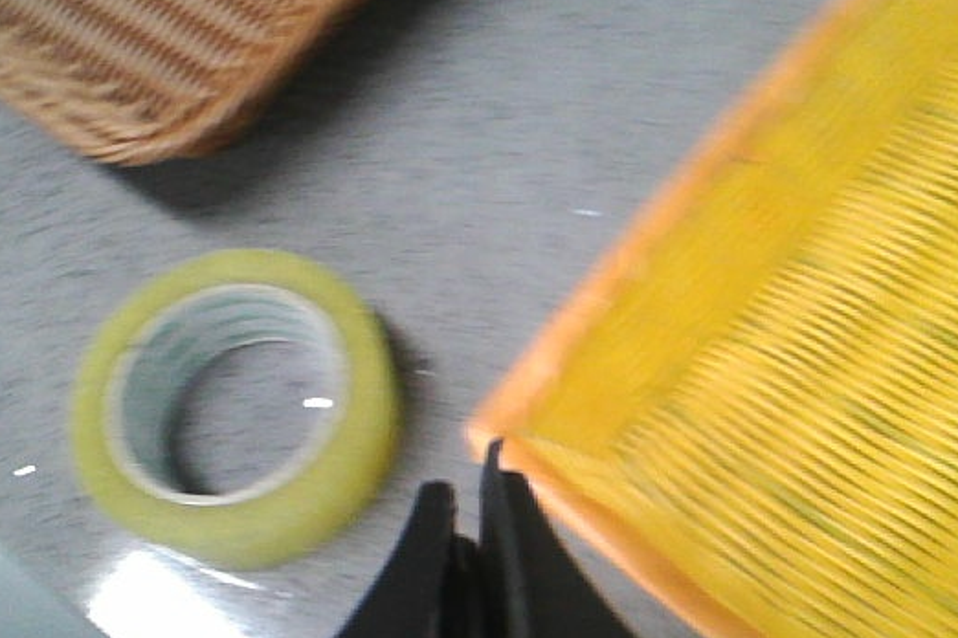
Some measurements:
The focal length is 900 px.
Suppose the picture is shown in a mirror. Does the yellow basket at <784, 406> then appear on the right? No.
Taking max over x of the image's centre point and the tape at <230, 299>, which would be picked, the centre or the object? The centre.
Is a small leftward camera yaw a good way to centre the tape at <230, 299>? Yes.
